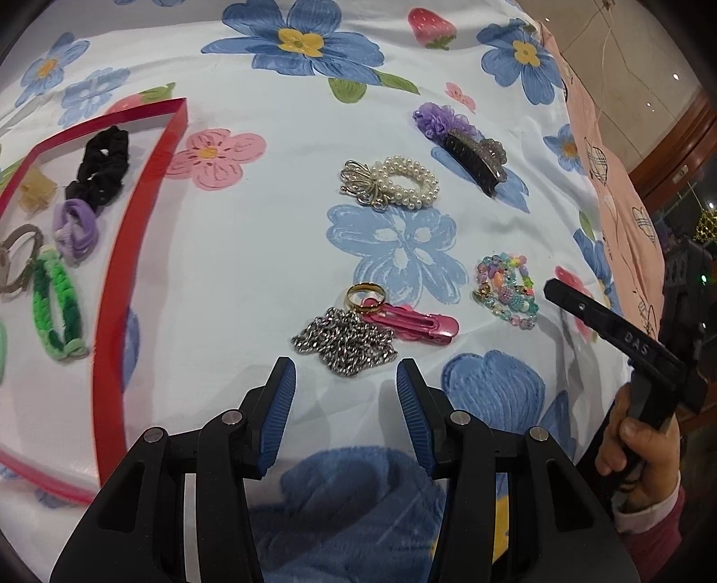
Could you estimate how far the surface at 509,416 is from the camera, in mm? about 126 millimetres
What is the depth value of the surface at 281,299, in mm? about 148 millimetres
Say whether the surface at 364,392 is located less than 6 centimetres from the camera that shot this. nope
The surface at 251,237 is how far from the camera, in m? about 0.158 metres
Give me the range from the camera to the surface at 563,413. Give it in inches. about 6.3 inches
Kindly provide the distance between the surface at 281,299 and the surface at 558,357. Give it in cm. about 22.8 centimetres
